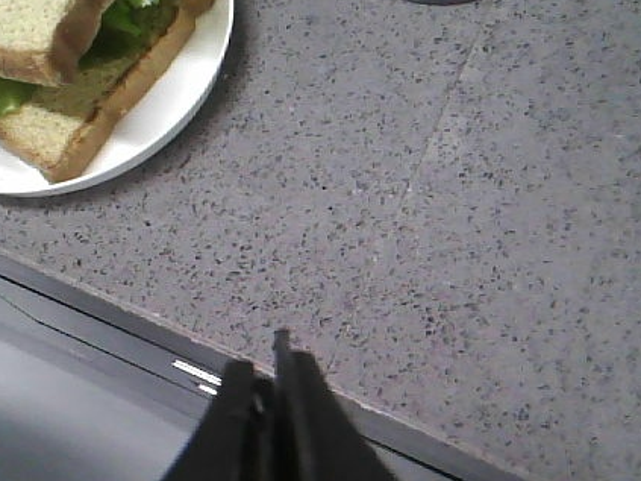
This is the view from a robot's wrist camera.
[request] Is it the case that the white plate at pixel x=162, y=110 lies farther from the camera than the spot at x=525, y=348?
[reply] Yes.
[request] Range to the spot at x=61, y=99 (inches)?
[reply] 13.3 in.
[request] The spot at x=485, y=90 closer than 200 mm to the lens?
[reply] No.
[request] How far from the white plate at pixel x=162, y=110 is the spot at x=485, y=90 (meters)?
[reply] 0.150 m.
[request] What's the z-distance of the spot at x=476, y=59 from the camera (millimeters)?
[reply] 353 mm.
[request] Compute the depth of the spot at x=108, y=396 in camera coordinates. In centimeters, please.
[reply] 118.5 cm.
